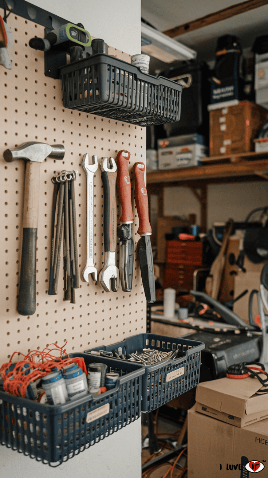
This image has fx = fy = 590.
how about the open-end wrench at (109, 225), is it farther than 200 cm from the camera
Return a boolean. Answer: False
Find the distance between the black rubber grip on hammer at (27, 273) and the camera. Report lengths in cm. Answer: Around 100.9 cm.
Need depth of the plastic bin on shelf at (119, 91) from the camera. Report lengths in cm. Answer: Around 105.4 cm.
